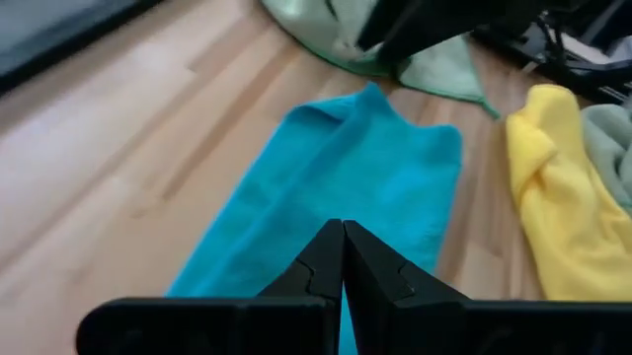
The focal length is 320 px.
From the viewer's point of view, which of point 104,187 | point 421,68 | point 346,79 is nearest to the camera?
point 104,187

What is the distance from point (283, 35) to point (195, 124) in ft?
0.50

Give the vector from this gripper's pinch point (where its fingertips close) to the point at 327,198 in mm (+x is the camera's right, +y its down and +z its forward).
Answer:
(-3, -4, 140)

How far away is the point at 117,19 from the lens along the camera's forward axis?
0.917 feet

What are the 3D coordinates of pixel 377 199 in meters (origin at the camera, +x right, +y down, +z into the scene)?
(0.049, 0.016, 0.263)

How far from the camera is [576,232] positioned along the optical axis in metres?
0.27

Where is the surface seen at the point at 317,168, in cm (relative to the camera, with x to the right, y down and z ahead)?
(-0.1, -1.0, 26.2)

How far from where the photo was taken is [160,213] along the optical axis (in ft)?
0.69

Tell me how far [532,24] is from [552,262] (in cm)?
37.6

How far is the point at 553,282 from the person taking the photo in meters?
0.26

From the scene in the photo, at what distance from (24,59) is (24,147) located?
70mm

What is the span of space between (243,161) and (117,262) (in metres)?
0.11

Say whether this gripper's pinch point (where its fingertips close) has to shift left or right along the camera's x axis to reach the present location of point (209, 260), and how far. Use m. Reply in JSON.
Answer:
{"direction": "left", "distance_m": 0.079}

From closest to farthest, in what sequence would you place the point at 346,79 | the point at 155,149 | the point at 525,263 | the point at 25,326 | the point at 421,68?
the point at 25,326 < the point at 155,149 < the point at 525,263 < the point at 346,79 < the point at 421,68

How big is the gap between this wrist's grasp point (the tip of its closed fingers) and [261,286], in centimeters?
11.5

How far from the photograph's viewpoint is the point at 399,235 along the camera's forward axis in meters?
0.25

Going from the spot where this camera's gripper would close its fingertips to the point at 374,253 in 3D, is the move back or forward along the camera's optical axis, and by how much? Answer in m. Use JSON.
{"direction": "back", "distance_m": 0.032}

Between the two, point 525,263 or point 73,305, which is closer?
point 73,305

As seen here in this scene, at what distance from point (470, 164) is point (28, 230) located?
354mm

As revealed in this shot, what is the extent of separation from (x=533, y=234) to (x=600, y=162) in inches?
6.17

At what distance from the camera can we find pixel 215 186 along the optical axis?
0.759 feet

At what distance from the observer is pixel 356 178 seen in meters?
0.27

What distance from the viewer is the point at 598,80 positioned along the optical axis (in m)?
0.44

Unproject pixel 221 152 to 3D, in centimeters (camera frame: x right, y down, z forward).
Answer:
(-7.5, -2.1, 24.8)

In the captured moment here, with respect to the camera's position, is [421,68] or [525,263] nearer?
[525,263]

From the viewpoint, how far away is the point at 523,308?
3.5cm

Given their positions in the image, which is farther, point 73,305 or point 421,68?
point 421,68
